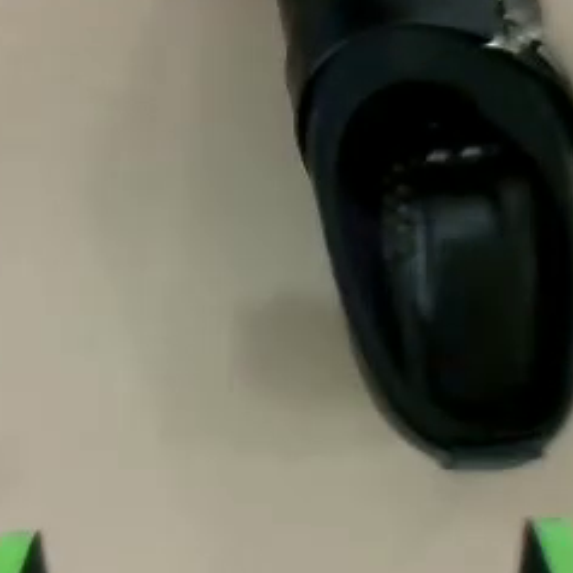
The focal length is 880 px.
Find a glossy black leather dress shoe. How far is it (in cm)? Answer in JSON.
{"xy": [434, 109], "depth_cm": 22.2}
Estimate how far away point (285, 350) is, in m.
0.327
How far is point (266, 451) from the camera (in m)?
0.334
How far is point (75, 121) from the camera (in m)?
0.326
